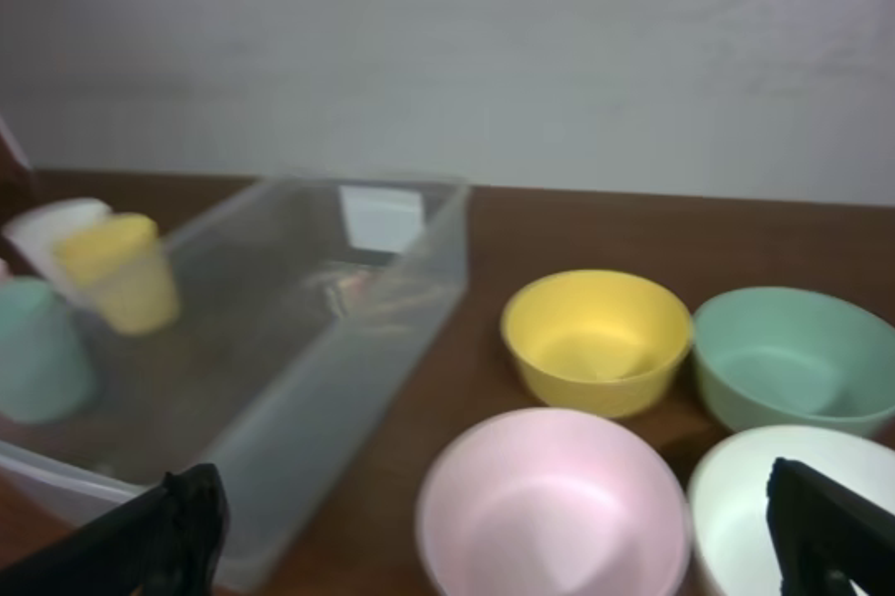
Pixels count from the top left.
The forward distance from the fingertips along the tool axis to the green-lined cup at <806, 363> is 0.243 m.
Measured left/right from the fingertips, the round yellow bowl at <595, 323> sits 0.082 m to the right.
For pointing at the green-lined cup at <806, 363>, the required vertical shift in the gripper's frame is down.
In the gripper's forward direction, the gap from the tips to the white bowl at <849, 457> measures 0.133 m.
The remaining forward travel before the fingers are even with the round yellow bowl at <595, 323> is 0.293 m.
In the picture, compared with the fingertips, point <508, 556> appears lower.
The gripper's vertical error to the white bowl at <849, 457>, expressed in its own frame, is 0.109 m down.
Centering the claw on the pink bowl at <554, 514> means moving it 0.036 m to the right and 0.155 m down.
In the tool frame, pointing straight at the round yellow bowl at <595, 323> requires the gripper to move down.
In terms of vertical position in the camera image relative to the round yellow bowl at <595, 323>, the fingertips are further down.
